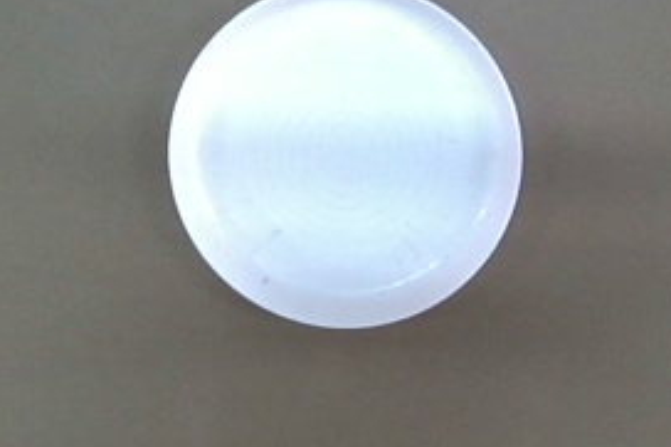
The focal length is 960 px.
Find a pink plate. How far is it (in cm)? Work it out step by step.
Location: (344, 154)
Edges: (168, 155), (524, 155)
Apparent size = 524 − 168 = 356 px
True size ≈ 18.6 cm
Depth = focal length × true size / apparent size = 960 × 18.6 / 356 = 50.2 cm
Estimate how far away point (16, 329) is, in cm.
53.3
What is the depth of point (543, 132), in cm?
51.3
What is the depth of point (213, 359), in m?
0.539
